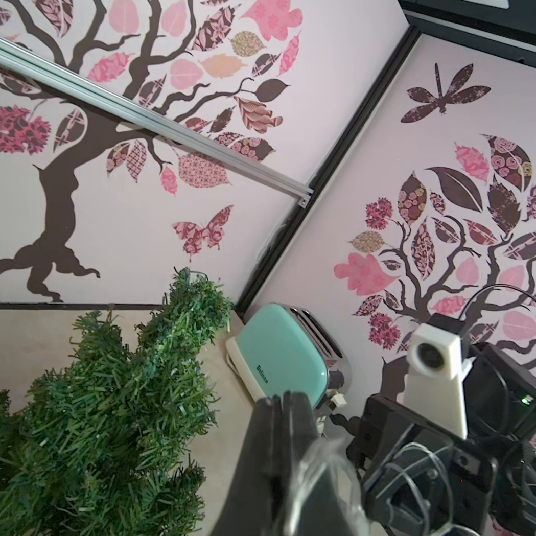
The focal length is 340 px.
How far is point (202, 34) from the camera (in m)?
0.638
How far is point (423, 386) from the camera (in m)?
0.282
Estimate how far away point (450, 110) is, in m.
0.871
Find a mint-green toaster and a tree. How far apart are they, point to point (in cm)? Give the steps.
Mint-green toaster: pixel (283, 354), depth ≈ 79.9 cm
Tree: pixel (72, 469), depth ≈ 26.0 cm
Gap across the image ≈ 20.6 cm
Depth gap = 79.9 − 26.0 = 53.9 cm
Distance = √(gap across the image² + depth gap²) = √(20.6² + 53.9²) = 57.7 cm
